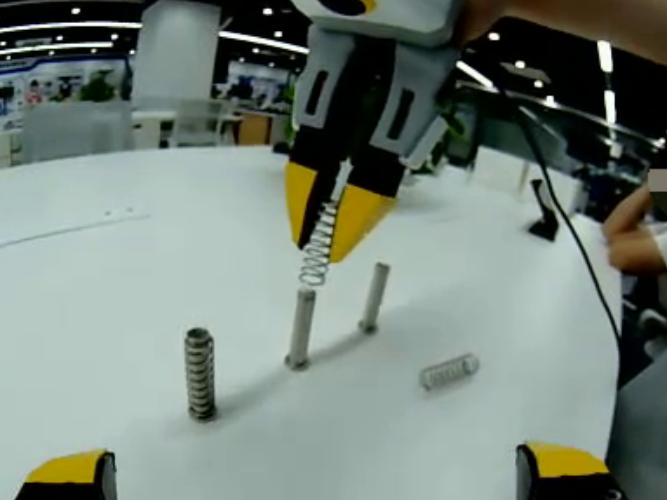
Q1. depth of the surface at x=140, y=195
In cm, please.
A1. 55.9 cm

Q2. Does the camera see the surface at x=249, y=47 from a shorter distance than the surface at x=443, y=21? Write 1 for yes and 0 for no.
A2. 0

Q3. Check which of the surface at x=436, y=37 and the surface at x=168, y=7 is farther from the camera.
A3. the surface at x=168, y=7

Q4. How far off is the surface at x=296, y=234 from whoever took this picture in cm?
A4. 21.4 cm

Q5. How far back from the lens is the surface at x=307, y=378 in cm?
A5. 24.1 cm

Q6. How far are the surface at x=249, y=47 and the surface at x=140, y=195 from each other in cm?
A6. 608.0 cm

